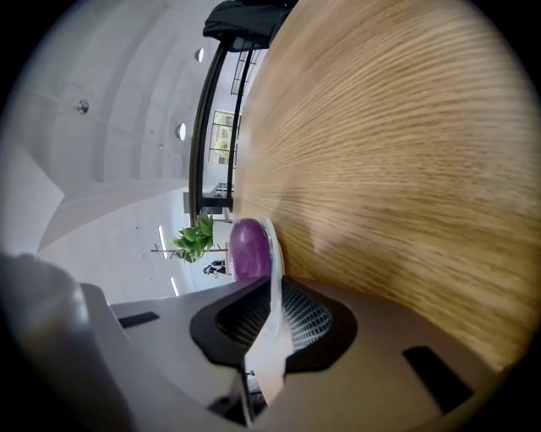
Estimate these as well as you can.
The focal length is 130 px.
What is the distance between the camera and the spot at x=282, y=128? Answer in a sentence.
In camera coordinates, the spot at x=282, y=128 has a depth of 5.4 inches.

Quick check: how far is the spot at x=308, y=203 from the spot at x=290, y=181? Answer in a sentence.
In the real scene, the spot at x=308, y=203 and the spot at x=290, y=181 are separated by 1.5 inches, point to point.

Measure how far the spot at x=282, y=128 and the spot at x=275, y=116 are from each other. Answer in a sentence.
The spot at x=275, y=116 lies at a distance from the spot at x=282, y=128 of about 1.6 inches.

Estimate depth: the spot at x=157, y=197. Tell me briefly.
The spot at x=157, y=197 sits 146.5 inches from the camera.

